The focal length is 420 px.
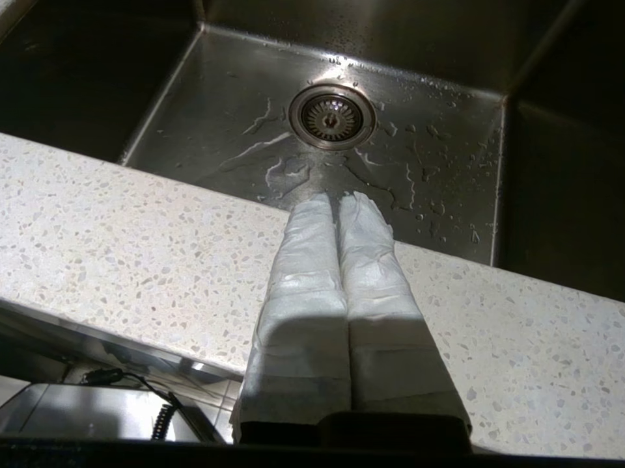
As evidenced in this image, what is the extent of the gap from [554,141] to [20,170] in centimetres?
48.9

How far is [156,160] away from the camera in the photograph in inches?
21.08

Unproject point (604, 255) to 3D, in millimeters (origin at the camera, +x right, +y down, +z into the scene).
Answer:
(221, 17, 326)

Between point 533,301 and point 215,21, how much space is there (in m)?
0.602

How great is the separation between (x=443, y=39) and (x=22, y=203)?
1.750 feet

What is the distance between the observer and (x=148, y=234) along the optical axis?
23.9 centimetres

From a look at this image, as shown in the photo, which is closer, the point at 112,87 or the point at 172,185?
the point at 172,185

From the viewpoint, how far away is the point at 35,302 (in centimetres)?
21.6

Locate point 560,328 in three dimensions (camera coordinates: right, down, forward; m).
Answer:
(0.137, 0.052, 0.237)

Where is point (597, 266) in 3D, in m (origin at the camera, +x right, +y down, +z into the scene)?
(0.218, 0.025, 0.329)

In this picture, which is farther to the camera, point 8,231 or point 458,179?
point 458,179

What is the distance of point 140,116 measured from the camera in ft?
1.798

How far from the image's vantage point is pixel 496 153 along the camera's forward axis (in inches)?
22.30

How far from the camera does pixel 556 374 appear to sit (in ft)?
0.736

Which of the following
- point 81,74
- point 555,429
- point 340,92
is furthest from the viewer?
point 340,92

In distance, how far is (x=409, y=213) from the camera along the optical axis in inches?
20.43

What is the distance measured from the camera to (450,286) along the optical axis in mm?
244

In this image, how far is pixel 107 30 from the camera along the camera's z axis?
0.450 metres

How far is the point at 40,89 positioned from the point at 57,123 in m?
0.038

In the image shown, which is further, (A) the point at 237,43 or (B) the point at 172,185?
(A) the point at 237,43

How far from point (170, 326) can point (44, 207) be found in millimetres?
110

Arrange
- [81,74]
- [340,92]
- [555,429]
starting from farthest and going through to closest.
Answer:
[340,92], [81,74], [555,429]

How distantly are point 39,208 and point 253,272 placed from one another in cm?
13.6
